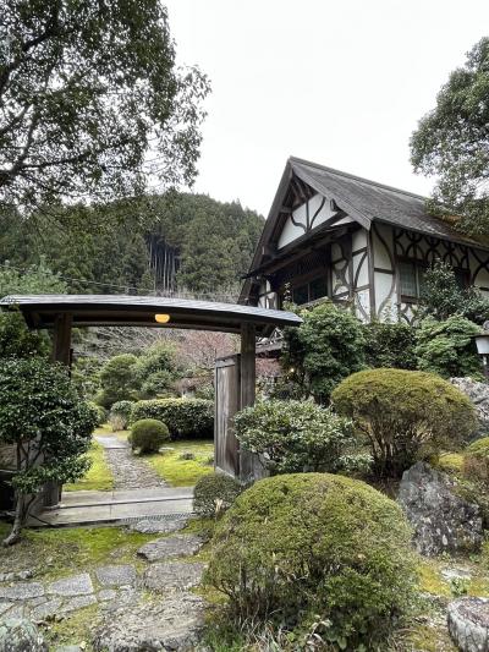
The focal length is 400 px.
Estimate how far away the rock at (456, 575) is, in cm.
348.0
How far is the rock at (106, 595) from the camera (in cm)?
301.8
